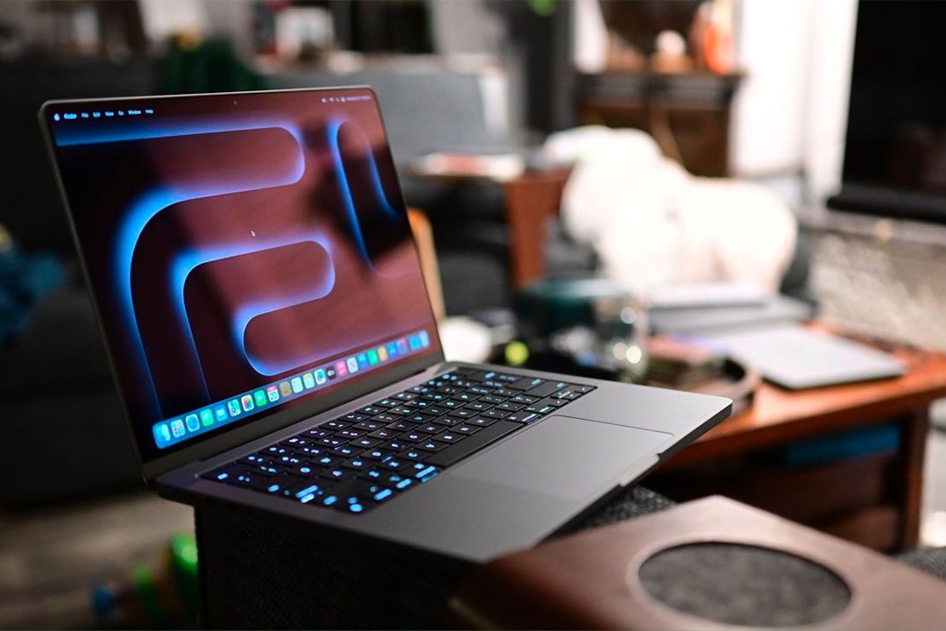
What's the laptop located at <320, 335>'s width? Report lengths in cm. Reply in plain English.
Answer: Best guess: 27.8 cm.
Distance between the backlit keyboard located at <398, 439> and the keyboard key located at <472, 443> please
Report lengths in cm. Reply in plain English.
Answer: Just about 4.6 cm.
Checking: how far is the keyboard key located at <472, 443> from my camera right now? Report lengths in cm. Reply in plain English.
Answer: That's 82.5 cm.
